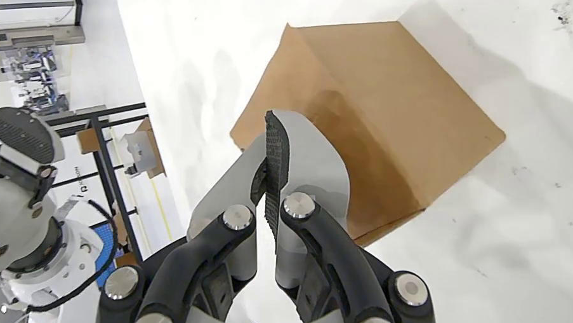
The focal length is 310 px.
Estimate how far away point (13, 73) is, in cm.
414.6
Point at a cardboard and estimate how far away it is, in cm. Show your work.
Location: (404, 129)
Edge pixels: (280, 43), (430, 202)
Apparent size = √((430 − 280)² + (202 − 43)²) = 219 px
Real size ≈ 8.6 cm
Distance = focal length × real size ÷ apparent size = 310 × 8.6 ÷ 219 = 12.2 cm
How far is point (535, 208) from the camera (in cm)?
13.1
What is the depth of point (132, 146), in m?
1.405
